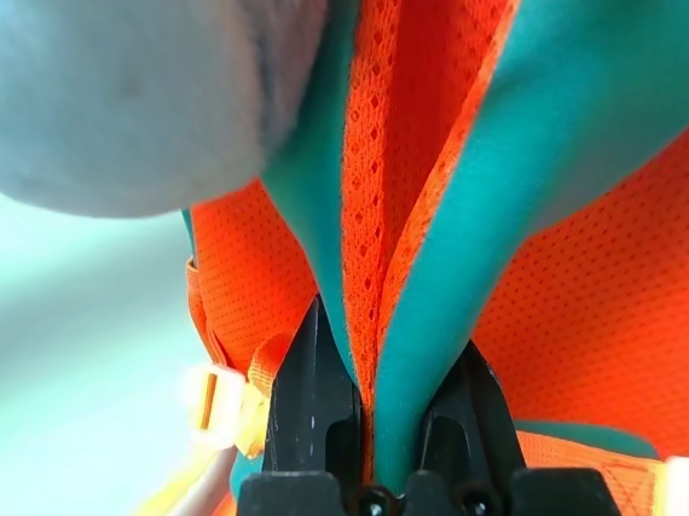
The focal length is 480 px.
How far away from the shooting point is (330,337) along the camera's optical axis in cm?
9.6

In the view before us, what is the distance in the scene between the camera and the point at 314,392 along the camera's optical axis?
8.5 centimetres

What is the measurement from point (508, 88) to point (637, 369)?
3.72 inches

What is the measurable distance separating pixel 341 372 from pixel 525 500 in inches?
1.48

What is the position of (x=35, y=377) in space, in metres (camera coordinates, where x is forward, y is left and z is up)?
(0.305, 0.204, -0.079)

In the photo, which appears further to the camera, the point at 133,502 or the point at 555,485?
the point at 133,502

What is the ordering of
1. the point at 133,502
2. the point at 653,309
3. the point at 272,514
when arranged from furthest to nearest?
1. the point at 133,502
2. the point at 653,309
3. the point at 272,514

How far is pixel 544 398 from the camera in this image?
5.27 inches

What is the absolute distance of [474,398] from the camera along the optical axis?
0.279 ft

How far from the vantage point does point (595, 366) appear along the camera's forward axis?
0.13 metres

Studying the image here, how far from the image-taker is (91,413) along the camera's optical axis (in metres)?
0.28

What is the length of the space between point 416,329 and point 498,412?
22 mm

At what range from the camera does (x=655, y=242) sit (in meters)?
0.11

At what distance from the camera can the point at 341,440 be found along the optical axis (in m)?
0.08

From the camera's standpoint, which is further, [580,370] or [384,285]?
[580,370]

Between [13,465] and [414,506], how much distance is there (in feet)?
0.95

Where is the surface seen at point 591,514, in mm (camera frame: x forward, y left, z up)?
(61, -32, -33)

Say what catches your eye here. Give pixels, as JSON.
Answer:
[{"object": "backpack", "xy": [398, 221]}]
